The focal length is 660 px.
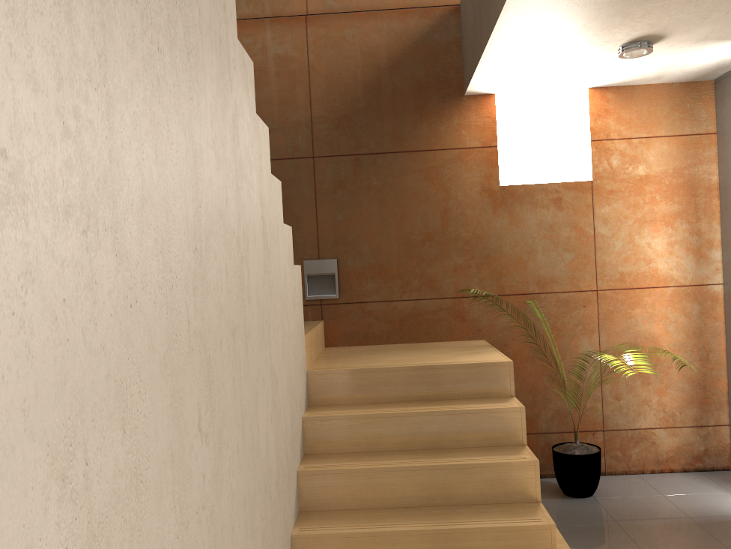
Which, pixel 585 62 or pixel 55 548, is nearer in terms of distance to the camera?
pixel 55 548

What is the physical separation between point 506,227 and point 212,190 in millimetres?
2939

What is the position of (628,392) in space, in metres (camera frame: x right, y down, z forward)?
(1.71, 0.77, 4.33)

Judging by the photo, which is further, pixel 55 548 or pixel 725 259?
pixel 725 259

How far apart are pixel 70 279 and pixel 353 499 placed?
222cm

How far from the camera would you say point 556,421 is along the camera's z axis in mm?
4345

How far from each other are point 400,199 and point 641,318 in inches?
68.8

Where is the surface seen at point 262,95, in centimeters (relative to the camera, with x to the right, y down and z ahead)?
(-68, -118, 439)

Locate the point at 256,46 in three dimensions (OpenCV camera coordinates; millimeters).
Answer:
(-718, -1502, 4386)

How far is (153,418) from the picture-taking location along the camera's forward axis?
121 cm

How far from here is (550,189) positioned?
4.33 m

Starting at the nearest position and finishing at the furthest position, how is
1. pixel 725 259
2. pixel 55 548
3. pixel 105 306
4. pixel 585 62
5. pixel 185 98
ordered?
1. pixel 55 548
2. pixel 105 306
3. pixel 185 98
4. pixel 585 62
5. pixel 725 259

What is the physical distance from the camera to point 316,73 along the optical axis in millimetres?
4375

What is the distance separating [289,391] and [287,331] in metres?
0.26

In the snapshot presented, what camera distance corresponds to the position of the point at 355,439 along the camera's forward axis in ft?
10.3

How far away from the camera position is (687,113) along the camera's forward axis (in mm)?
4298

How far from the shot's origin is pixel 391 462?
295 cm

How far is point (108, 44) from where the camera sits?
3.61 feet

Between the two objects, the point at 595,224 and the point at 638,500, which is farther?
the point at 595,224

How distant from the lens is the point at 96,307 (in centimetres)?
100

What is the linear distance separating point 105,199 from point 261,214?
1.32 m

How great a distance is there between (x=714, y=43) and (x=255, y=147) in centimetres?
265

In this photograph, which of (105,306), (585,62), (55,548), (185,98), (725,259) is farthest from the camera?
(725,259)
